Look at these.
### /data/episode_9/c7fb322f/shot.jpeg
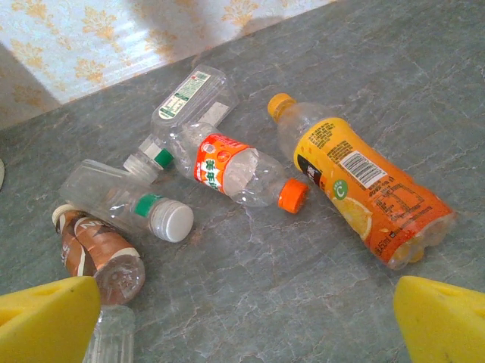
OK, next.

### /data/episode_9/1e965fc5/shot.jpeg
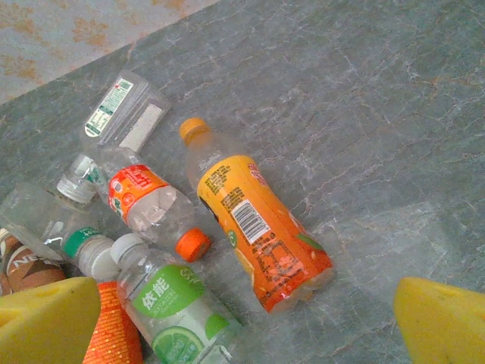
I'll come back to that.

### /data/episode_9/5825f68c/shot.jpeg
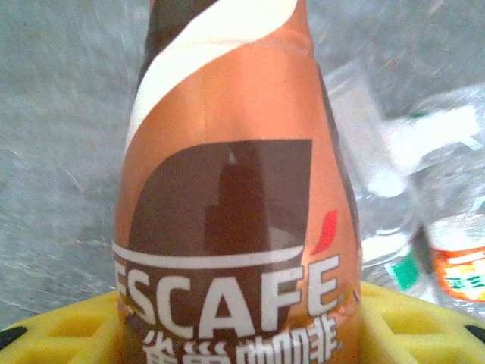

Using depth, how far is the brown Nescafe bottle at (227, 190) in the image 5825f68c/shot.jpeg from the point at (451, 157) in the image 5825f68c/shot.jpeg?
Approx. 20.8 cm
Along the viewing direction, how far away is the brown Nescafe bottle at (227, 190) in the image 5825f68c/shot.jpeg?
Approx. 5.5 cm
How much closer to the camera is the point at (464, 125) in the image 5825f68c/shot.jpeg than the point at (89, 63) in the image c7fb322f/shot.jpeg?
32.0 cm
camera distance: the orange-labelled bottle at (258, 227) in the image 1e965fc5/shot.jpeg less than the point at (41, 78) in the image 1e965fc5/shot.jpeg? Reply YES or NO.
YES
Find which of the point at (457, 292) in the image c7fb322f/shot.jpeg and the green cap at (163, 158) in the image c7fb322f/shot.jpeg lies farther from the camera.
The green cap at (163, 158) in the image c7fb322f/shot.jpeg
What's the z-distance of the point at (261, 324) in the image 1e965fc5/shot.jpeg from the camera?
Approx. 25.8 cm
